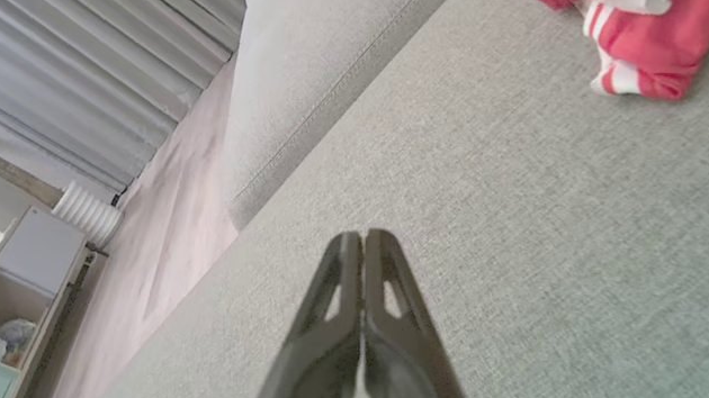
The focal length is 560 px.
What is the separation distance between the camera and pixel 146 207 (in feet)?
9.80

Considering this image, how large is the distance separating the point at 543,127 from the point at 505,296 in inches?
2.77

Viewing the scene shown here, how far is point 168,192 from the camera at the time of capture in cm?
275.8

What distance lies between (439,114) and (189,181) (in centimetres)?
238.3

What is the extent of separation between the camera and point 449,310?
0.20 m

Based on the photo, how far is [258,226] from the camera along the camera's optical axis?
413 mm

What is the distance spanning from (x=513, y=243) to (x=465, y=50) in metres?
0.15

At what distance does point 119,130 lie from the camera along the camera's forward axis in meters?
3.83

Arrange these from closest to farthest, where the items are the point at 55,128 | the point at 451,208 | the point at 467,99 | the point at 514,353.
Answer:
the point at 514,353 → the point at 451,208 → the point at 467,99 → the point at 55,128

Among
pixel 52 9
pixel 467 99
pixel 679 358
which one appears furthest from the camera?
pixel 52 9

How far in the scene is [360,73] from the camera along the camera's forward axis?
0.59m

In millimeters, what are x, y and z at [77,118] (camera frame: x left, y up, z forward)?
(1877, 545, 3757)

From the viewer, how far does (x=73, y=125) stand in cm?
377.8

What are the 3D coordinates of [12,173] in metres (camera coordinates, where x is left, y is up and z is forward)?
(1.990, 0.147, 3.223)

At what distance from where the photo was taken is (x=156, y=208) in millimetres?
2793

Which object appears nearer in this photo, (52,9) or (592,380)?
(592,380)

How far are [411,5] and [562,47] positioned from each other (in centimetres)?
36.3

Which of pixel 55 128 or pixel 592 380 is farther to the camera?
pixel 55 128

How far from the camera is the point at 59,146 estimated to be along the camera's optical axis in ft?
12.60

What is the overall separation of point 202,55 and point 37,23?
1000 millimetres

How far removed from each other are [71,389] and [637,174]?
2.40 meters

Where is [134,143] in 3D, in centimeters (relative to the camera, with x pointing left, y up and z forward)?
(154.0, 39.0, 389.5)

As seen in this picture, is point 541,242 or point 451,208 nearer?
point 541,242
